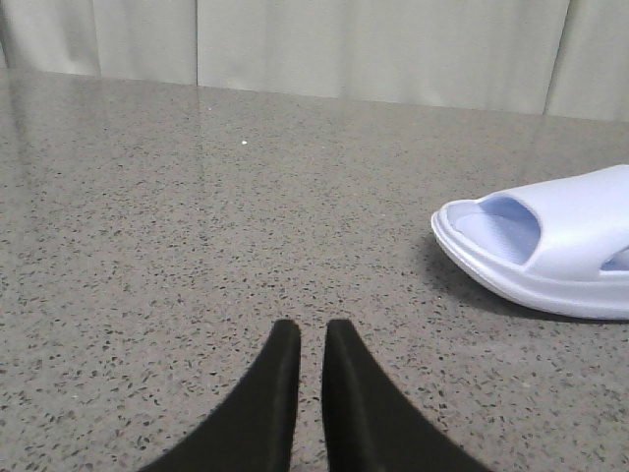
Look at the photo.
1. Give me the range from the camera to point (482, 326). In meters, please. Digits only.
0.240
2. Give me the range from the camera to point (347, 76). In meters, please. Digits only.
0.610
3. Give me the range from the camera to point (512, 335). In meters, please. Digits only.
0.236
